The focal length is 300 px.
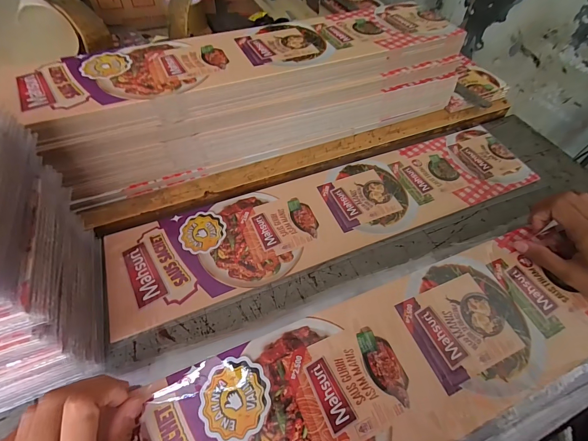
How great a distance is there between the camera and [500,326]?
0.256m

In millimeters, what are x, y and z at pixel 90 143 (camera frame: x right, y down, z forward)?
(-208, -79, 316)

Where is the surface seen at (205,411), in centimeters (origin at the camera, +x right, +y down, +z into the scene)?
(-6.5, 14.2, 22.3)

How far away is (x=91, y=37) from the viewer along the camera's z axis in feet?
1.558

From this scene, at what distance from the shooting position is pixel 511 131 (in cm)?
46.0

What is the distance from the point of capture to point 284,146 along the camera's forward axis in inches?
16.01

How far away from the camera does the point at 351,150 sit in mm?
425

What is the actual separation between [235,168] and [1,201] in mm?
243

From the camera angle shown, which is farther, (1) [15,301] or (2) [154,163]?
(2) [154,163]

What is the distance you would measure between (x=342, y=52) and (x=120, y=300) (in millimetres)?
374

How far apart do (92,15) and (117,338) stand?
1.617 feet

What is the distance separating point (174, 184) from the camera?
15.16 inches

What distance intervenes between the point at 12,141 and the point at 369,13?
452 millimetres

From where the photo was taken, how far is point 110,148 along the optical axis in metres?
0.326

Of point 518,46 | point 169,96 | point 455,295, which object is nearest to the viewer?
point 455,295

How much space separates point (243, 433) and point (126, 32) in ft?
2.434

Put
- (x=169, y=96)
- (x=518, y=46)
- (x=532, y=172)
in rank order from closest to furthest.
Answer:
(x=169, y=96) < (x=532, y=172) < (x=518, y=46)

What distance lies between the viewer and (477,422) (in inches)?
8.61

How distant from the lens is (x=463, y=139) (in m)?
0.446

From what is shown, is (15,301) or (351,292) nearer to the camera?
(15,301)

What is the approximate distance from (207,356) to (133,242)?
0.553 ft

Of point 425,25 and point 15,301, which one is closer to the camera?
point 15,301

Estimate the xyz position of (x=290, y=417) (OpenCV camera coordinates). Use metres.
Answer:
(-0.002, 0.146, 0.220)
